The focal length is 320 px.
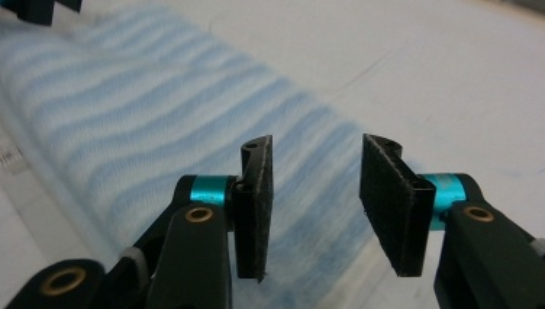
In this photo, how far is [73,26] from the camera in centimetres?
28.2

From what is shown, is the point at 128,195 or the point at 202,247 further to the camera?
the point at 128,195

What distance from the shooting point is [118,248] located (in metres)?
0.144

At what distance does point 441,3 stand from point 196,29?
0.811ft

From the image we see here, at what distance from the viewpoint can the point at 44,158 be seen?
190 mm

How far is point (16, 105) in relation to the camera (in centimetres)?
21.0

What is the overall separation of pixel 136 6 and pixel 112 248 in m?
0.250

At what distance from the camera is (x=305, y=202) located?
0.170 meters

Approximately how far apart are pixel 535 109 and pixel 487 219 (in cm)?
21.2

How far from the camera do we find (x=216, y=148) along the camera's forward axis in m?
0.193

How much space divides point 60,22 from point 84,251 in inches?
9.23

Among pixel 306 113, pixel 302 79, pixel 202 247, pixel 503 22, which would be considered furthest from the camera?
pixel 503 22

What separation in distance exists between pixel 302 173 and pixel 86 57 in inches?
7.45

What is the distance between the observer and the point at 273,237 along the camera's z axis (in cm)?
15.8

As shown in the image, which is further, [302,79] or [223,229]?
[302,79]

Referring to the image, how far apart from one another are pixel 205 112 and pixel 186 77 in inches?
1.58

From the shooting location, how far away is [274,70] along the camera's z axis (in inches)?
9.53

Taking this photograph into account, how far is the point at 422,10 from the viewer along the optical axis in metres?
0.303

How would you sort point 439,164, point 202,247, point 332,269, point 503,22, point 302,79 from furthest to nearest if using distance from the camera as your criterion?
point 503,22 → point 302,79 → point 439,164 → point 332,269 → point 202,247

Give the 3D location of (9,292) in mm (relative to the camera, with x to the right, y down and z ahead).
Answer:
(-115, 61, 144)

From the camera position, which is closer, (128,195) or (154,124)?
(128,195)

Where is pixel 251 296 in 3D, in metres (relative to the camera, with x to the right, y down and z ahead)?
(-0.009, 0.063, 0.141)

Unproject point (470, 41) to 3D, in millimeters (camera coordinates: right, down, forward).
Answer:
(175, -100, 268)
